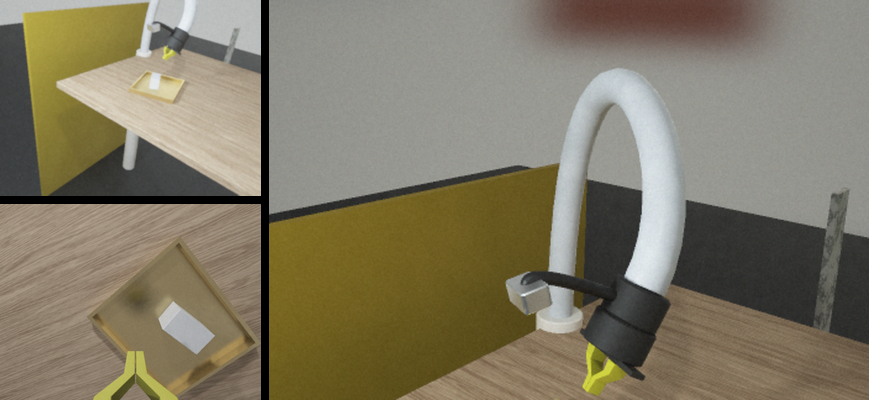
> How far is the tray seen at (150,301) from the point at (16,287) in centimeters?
About 23.9 cm, straight-line.
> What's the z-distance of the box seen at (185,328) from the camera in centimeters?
Roughly 23.6 cm.
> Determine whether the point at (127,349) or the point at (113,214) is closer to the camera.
I'd say the point at (113,214).
